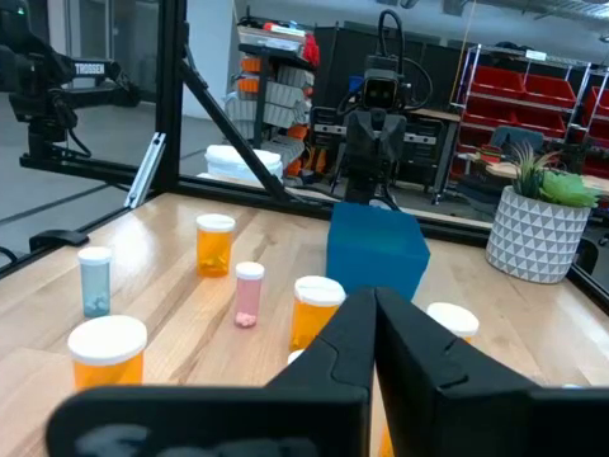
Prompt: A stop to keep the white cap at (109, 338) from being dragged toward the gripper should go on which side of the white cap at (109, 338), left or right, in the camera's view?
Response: Right

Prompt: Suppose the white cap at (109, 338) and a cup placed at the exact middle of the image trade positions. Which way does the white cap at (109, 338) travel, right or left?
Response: Right

